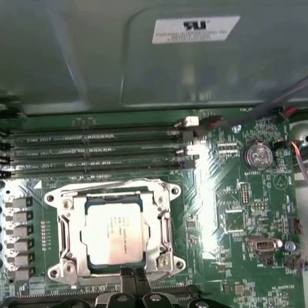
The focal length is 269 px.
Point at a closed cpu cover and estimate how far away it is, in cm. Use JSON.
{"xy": [163, 218], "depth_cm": 19.7}
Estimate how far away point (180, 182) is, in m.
0.205
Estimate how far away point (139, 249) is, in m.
0.194
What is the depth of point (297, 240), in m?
0.205
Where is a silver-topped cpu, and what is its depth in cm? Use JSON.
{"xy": [113, 233], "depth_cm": 19.3}
